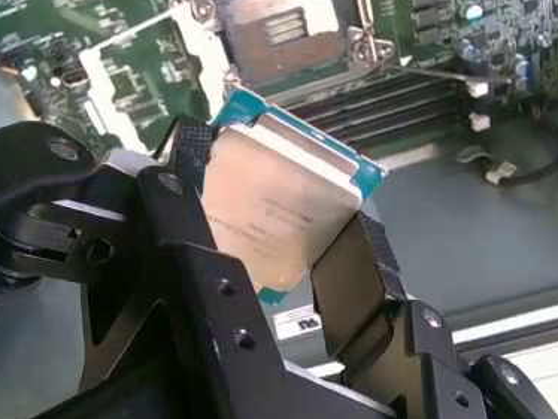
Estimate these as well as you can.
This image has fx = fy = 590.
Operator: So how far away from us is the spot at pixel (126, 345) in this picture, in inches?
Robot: 3.7 inches
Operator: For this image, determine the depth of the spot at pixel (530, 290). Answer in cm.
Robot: 24.8 centimeters
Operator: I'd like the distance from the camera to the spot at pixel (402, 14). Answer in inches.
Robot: 11.9 inches
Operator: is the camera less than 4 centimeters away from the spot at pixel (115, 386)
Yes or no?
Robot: no
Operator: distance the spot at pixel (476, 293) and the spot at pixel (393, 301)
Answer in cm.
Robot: 14.2 centimeters
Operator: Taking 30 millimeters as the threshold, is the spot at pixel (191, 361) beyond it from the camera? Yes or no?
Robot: yes
